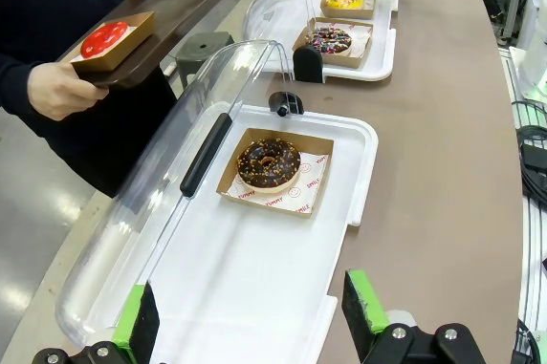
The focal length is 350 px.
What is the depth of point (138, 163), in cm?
37.5
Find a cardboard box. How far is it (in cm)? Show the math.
Location: (312, 145)
Edge pixels: (229, 159), (326, 180)
Size in pixels = sqrt((326 - 229)^2 + (180 - 159)^2) = 99 px
Physical size ≈ 14.8 cm
Depth = focal length * physical size / size in pixels = 350 * 14.8 / 99 = 52.3 cm
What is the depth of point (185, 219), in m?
0.509
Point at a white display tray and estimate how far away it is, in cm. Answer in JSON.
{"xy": [239, 272], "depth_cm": 44.1}
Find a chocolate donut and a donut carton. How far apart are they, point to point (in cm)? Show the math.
Chocolate donut: at (267, 165), depth ≈ 49.4 cm
Donut carton: at (299, 199), depth ≈ 48.0 cm
Offset across the image ≈ 6.5 cm
Depth offset = 49.4 - 48.0 = 1.4 cm
Straight-line distance = sqrt(offset across the image^2 + depth offset^2) = sqrt(6.5^2 + 1.4^2) = 6.6 cm
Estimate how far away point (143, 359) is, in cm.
10.7
